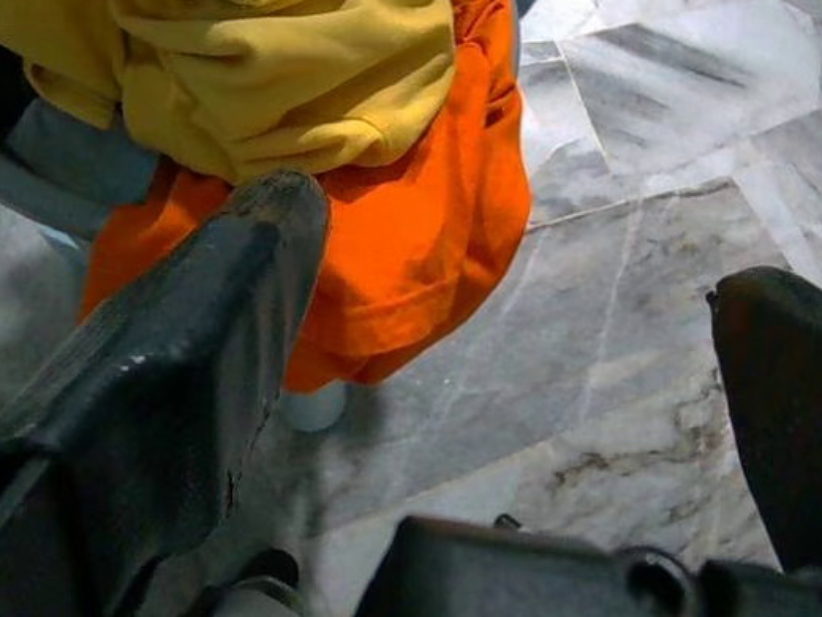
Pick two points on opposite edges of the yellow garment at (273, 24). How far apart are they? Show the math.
True size ~ 17.5 cm
Endpoints: (22, 55), (449, 3)
Size in pixels = sqrt((449 - 22)**2 + (55 - 3)**2) = 430 px
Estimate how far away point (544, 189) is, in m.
1.013
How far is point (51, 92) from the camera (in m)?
0.272
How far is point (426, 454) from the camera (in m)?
0.809
